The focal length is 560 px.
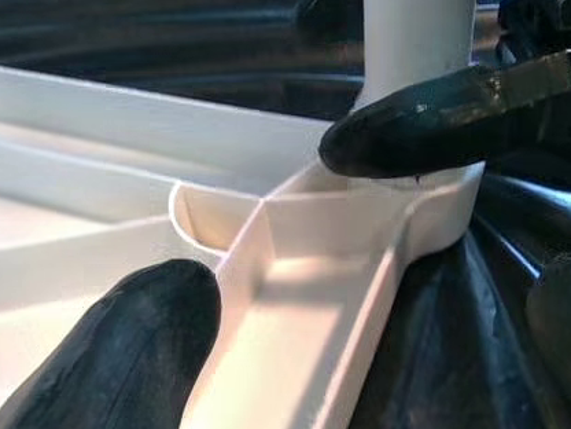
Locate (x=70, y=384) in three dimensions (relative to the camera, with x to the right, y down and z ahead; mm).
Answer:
(-24, 19, 64)

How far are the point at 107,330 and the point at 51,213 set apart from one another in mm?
186

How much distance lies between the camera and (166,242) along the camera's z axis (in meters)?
0.187

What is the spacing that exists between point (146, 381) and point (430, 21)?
125 millimetres

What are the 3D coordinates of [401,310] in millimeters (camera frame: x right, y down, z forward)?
(39, 33, 186)

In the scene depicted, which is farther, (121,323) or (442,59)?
(442,59)

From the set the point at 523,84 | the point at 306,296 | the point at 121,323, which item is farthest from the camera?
the point at 306,296

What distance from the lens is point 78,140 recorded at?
269 mm

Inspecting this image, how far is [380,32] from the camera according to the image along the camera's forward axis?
0.161 m

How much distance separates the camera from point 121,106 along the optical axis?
0.248 m

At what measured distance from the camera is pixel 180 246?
18.5cm

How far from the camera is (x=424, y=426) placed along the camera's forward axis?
0.152 meters

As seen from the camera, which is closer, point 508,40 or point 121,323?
point 121,323

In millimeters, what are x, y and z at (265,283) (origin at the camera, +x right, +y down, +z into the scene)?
(-6, 24, 189)

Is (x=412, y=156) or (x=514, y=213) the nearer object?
(x=412, y=156)

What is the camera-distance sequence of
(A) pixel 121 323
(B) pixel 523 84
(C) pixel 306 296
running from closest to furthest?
(A) pixel 121 323 < (B) pixel 523 84 < (C) pixel 306 296

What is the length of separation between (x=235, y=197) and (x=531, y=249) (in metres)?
0.111

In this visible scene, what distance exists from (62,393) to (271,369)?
0.346 ft

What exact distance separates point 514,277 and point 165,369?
0.150 m

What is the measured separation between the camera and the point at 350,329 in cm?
16.7

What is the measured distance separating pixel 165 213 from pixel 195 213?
0.063 feet

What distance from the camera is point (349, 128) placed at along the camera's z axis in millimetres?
148

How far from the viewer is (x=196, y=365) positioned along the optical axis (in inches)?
3.59
